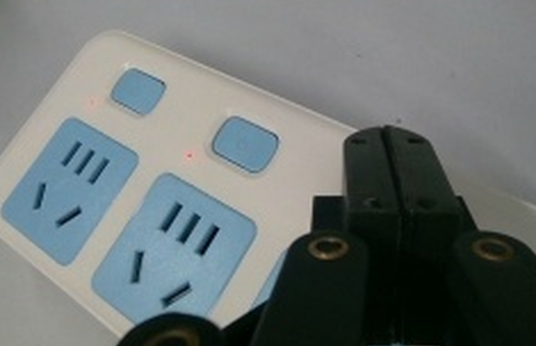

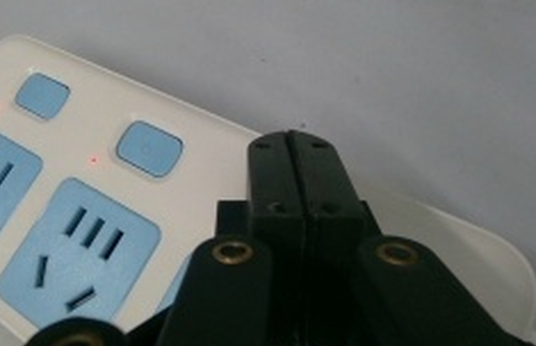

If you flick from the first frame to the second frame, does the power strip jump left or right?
Left.

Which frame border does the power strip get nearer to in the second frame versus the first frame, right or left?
Left.

